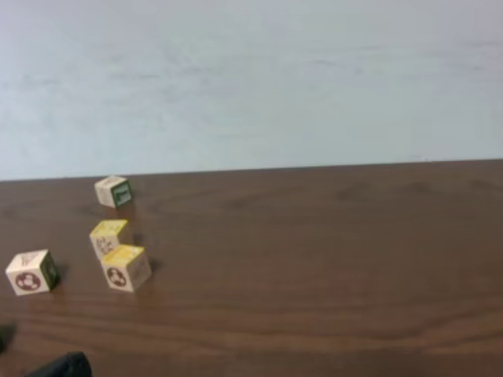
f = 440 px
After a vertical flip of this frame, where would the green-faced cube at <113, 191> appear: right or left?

left

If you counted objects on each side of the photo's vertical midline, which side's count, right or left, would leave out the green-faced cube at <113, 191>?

right

